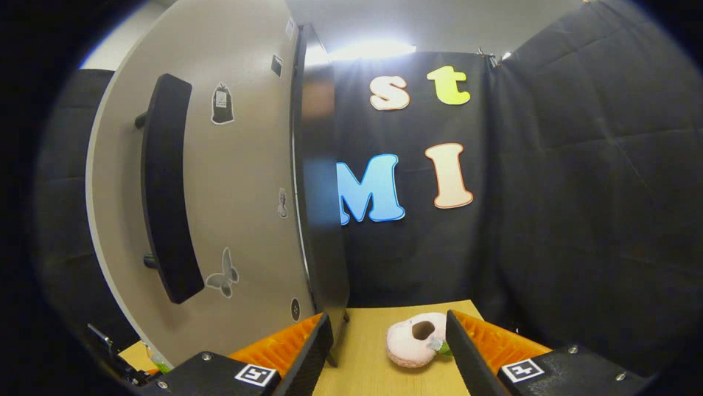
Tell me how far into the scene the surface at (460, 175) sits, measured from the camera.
0.90 m.

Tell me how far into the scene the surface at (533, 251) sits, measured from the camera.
0.63 m.

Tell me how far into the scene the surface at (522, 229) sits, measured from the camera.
0.71 m.

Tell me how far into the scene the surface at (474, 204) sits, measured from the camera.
0.88 m.

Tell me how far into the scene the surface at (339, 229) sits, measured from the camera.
0.66 m.

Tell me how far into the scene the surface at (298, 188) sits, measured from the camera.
0.41 m.

